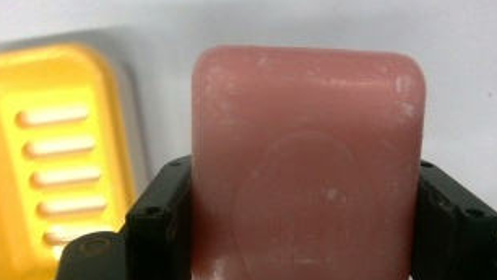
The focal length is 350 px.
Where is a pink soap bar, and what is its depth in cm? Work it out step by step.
Position in the image: (307, 114)
Edge pixels: (194, 202), (415, 206)
Apparent span = √((415 - 194)² + (206 - 202)²) = 221 px
Actual span ≈ 4.9 cm
Depth = focal length × actual span / apparent span = 350 × 4.9 / 221 = 7.8 cm
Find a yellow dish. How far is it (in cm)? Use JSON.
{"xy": [23, 105], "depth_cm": 19.2}
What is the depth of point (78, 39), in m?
0.20
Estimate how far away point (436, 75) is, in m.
0.19
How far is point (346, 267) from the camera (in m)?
0.07
